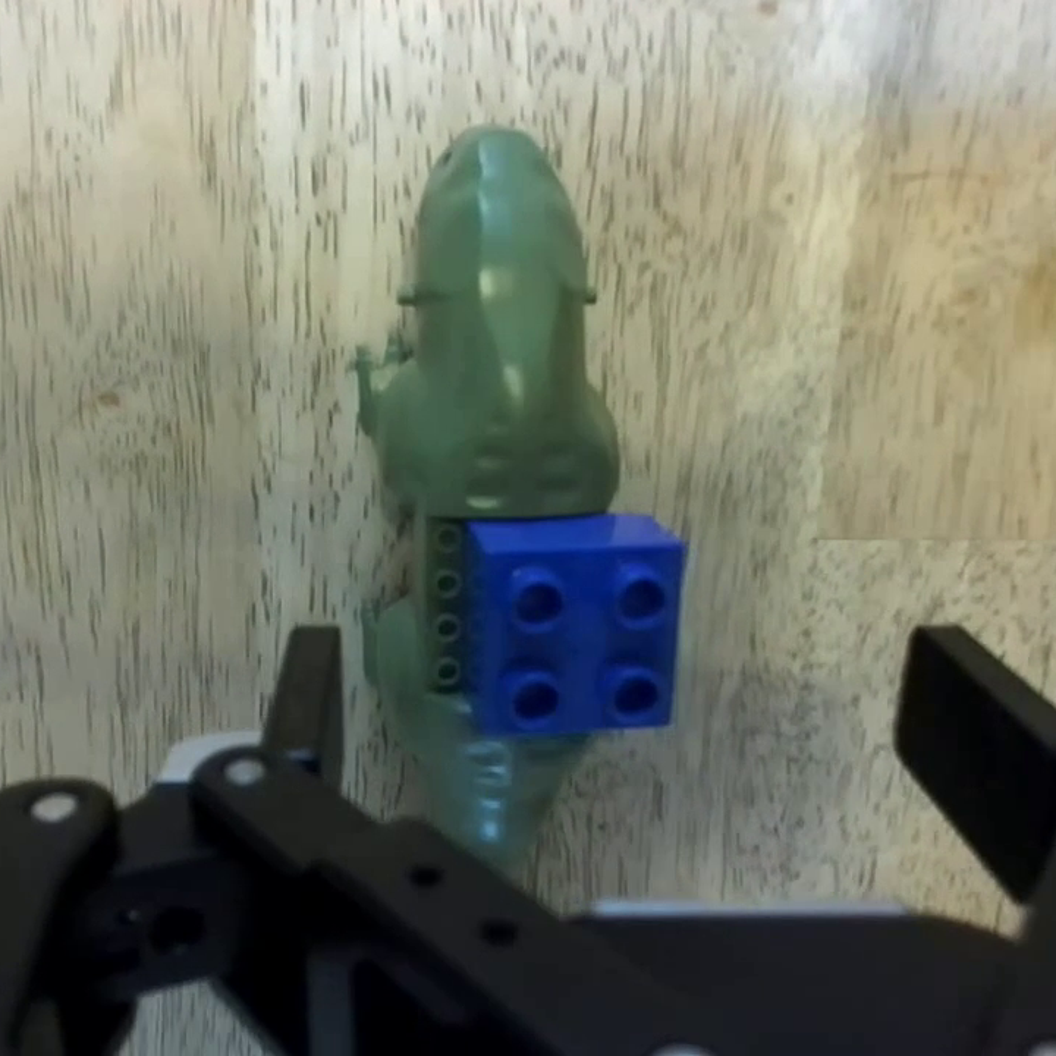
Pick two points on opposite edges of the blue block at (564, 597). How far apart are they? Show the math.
Actual size ≈ 3.5 cm
Edges: (564, 518), (564, 734)
Size in the image = 734 - 518 = 216 px
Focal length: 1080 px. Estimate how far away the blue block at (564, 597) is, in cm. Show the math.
Distance from the camera = focal length · actual size / size in the image = 1080 · 3.5 / 216 = 17.5 cm
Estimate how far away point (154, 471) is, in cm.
22.7
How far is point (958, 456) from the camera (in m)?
0.25
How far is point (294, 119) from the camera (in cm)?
21.5
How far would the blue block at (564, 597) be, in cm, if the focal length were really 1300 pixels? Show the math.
Distance from the camera = focal length · actual size / size in the image = 1300 · 3.5 / 216 = 21.1 cm
